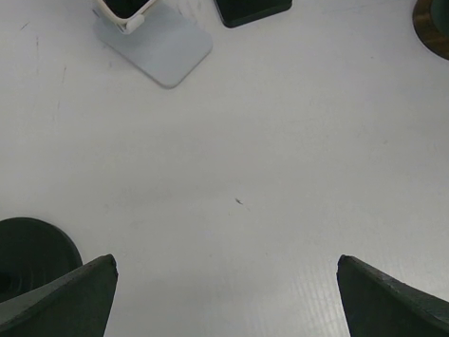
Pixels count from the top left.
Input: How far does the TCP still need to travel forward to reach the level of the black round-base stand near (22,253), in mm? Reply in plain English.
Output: About 87 mm.
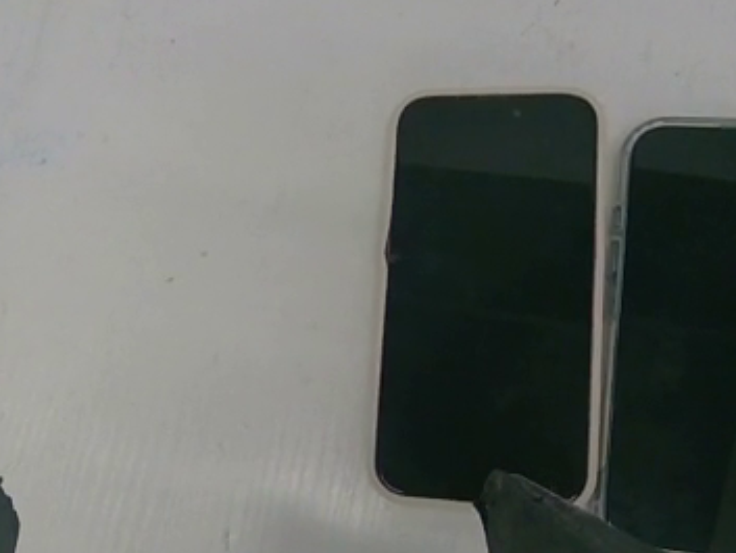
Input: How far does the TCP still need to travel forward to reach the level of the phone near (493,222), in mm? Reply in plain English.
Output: About 149 mm.
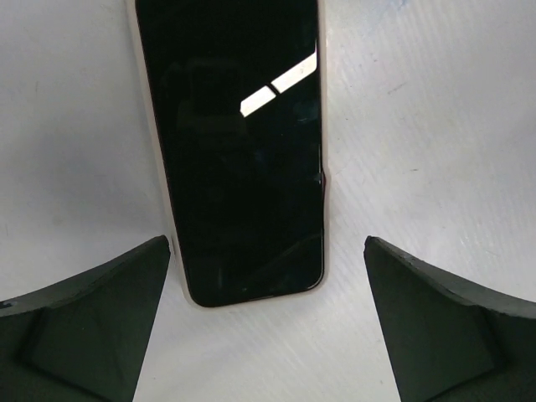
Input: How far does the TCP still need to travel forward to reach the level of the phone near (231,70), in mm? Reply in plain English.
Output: About 45 mm.
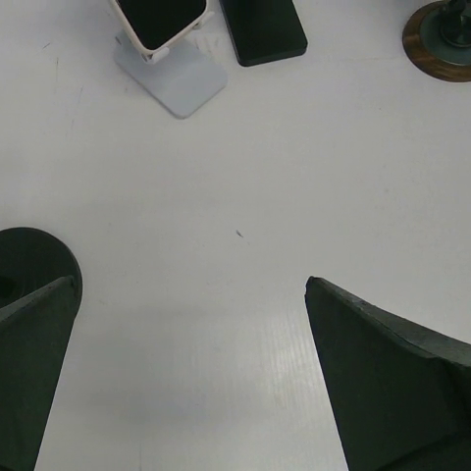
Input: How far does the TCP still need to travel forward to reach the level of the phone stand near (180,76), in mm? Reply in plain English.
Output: About 281 mm.
